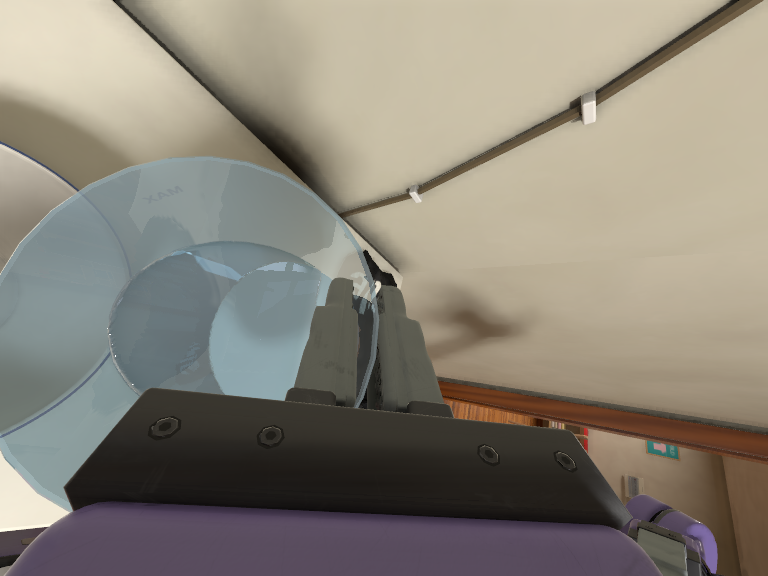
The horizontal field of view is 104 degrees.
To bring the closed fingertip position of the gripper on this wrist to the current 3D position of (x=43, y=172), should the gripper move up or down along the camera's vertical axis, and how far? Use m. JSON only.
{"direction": "up", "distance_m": 0.069}

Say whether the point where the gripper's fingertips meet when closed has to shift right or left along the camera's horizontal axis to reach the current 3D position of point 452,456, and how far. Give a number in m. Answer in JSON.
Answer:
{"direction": "right", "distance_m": 0.024}

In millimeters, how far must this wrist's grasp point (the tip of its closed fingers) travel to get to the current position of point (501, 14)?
216

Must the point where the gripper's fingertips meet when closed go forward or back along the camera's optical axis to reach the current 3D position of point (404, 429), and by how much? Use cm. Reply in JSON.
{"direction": "back", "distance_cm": 9.0}

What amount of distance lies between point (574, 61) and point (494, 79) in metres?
0.05

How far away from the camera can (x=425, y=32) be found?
0.722 ft

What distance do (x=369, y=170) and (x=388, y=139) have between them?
2.14 inches

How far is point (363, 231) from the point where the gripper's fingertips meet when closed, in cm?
35.5

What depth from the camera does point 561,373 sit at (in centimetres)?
103.7

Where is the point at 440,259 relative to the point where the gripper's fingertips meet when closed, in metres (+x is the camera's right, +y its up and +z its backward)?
(0.108, 0.058, -0.364)

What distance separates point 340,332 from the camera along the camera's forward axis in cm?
10.4

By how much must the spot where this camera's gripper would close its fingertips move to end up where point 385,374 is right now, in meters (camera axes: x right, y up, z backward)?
(0.011, -0.018, 0.060)

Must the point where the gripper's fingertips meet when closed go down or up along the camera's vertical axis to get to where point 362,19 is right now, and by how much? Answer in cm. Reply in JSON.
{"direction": "up", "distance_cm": 20.7}

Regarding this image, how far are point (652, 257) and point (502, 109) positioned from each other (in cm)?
29.6

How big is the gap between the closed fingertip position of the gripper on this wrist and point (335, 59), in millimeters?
226

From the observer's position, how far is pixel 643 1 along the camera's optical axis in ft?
0.59

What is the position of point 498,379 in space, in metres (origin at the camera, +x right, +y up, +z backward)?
(0.539, -0.431, -1.418)

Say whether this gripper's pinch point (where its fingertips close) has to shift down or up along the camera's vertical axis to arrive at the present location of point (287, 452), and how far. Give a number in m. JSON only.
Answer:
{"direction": "down", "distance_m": 0.020}

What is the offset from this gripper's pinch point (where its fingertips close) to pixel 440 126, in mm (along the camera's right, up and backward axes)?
(65, 163, -134)

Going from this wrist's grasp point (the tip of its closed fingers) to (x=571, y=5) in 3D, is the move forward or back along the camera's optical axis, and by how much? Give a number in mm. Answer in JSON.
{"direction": "forward", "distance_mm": 36}
